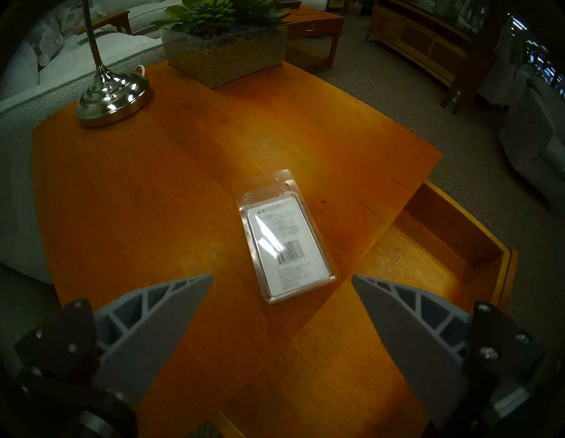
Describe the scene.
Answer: A clear plastic package with a white barcoded label lies on a wooden table with an open drawer. A metal lamp base and a green plant in a rectangular planter stand towards the back of the table. Gripper fingers show at the bottom, and there is pale seating and other wooden furniture in the background.
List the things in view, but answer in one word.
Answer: Furniture
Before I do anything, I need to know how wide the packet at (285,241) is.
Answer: 2.9 inches
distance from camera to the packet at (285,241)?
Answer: 8.4 inches
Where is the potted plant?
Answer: On the wooden table
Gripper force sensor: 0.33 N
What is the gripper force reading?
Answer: 0.33 N
